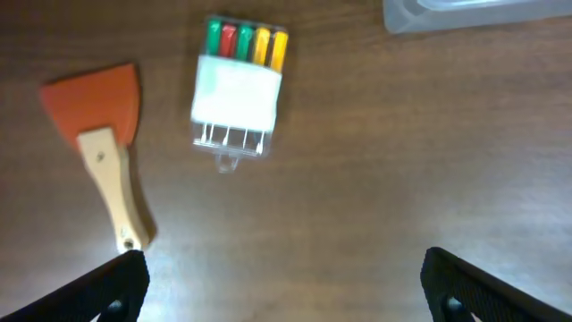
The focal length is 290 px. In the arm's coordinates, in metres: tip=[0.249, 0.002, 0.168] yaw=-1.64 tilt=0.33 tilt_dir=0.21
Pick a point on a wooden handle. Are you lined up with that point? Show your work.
Wooden handle: pixel (98, 143)
Going straight down, the gripper lands at: (303, 171)
Offset right in the image: about -0.190 m
Offset up in the image: about 0.024 m
Image right, in the arm's axes = (cos(yaw), sin(yaw)) = (cos(-1.64), sin(-1.64)) = (-0.069, -0.998)
Image up, in the arm's axes = (-sin(yaw), cos(yaw)) = (0.998, -0.069)
Move = offset right * image right + offset up * image up = -0.190 * (-0.069, -0.998) + 0.024 * (0.998, -0.069) = (0.037, 0.188) m
New position = tip + move = (0.249, 0.002) + (0.037, 0.188) = (0.286, 0.190) m
Distance to move = sqrt(0.037^2 + 0.188^2) = 0.192 m
Lined up (within 0.02 m)? 0.192 >= 0.02, so no
